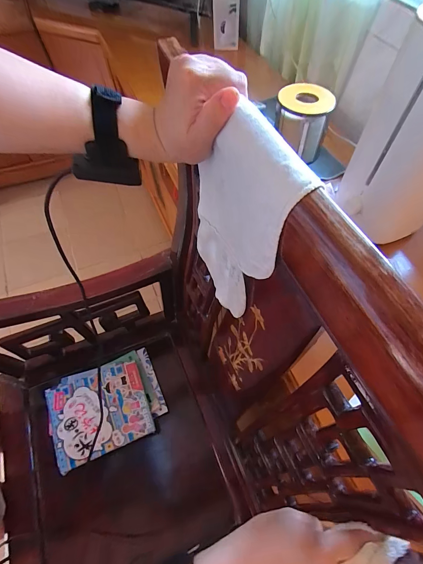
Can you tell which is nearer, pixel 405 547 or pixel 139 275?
pixel 405 547

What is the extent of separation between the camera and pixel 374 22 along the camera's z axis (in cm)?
68.7

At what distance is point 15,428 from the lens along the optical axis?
0.749 metres

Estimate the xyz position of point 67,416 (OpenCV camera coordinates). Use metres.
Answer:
(-0.320, 0.306, 0.655)

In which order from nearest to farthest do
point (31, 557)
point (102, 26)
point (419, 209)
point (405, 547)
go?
point (405, 547) < point (419, 209) < point (31, 557) < point (102, 26)

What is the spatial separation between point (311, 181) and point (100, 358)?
74.7 cm

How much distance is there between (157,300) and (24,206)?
0.792 metres

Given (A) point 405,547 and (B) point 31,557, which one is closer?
(A) point 405,547

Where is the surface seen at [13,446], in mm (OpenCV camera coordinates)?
(-482, 408, 724)

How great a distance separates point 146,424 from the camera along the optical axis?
2.126 feet

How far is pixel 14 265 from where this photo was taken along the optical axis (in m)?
1.492

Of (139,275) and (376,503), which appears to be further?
(139,275)

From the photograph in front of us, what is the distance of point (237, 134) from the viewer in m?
0.233

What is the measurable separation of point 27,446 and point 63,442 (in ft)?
0.605

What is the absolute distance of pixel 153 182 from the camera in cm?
129.1

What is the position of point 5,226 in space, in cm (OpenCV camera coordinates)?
(-96.7, -25.4, 146.7)

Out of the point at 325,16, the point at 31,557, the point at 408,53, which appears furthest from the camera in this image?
the point at 325,16

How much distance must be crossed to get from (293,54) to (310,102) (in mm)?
380

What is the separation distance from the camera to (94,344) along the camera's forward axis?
2.544 feet

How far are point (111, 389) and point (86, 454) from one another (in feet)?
0.456

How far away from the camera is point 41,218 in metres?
1.471

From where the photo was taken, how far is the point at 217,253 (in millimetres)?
385

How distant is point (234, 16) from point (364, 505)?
48.71 inches
